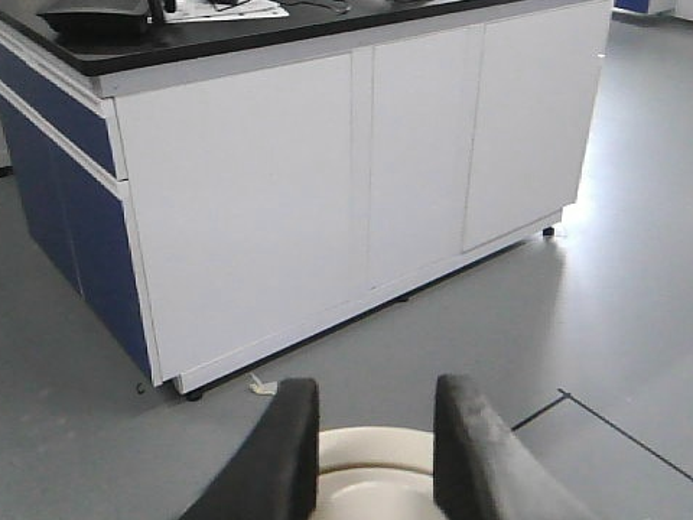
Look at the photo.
**Question:** Determine the additional camera distance of the spot at pixel <546, 120> over the spot at pixel <231, 120>. Round it.
**Answer:** 2 feet.

**Question:** How far away from the viewer does the spot at pixel <214, 202> sit? Round it.
**Answer:** 5 feet.

**Question:** How far is the spot at pixel <241, 280> from the spot at pixel <10, 390>? Round it.
**Answer:** 2 feet.

**Question:** what's the real distance the spot at pixel <231, 120> to the spot at pixel <65, 67>
Round it.
**Answer:** 1 foot.

**Question:** How far is the spot at pixel <546, 120> away from the spot at pixel <214, 202>? Round it.
**Answer:** 3 feet.

**Question:** How far does the spot at pixel <65, 67> lie from the point of view of this shot? Round it.
**Answer:** 4 feet.

**Question:** Need depth of the spot at pixel <10, 390> from the camera. Round it.
**Answer:** 5 feet.

**Question:** What depth would a depth sensor at the camera report for the spot at pixel <334, 325>? Round it.
**Answer:** 6 feet.

